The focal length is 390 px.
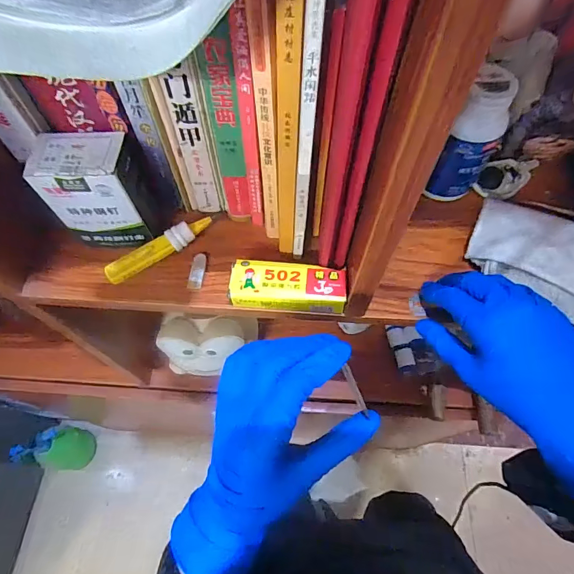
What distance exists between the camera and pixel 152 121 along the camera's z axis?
0.30 m

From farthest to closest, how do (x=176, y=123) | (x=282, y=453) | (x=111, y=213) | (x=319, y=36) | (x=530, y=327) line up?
(x=111, y=213) > (x=176, y=123) > (x=530, y=327) > (x=282, y=453) > (x=319, y=36)

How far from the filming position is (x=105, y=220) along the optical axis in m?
0.34

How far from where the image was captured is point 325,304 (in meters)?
0.33

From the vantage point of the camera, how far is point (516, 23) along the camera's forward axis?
32.1 centimetres

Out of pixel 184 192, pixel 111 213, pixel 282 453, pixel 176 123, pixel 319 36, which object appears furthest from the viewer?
pixel 184 192

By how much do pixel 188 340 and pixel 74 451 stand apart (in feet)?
3.20

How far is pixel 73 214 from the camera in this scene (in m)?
0.33

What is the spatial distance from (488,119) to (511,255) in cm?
12.0

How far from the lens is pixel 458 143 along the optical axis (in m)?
0.35

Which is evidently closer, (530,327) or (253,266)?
(530,327)

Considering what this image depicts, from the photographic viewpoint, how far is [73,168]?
0.962 ft

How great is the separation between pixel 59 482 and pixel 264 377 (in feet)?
4.49

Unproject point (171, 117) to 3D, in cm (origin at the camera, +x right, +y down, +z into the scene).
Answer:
(-8.8, -13.1, 29.7)

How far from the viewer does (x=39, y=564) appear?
118.8 cm

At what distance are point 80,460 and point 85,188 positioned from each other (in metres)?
1.30

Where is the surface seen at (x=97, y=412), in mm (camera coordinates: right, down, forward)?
(-646, 428, 1314)

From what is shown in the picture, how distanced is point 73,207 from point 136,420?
1.23 meters

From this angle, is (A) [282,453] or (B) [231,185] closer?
(A) [282,453]

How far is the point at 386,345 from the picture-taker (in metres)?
0.72

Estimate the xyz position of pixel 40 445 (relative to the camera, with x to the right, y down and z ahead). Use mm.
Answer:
(-702, 452, 1100)

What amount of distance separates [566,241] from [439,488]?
1.15 m

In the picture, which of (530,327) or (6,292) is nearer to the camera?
(530,327)
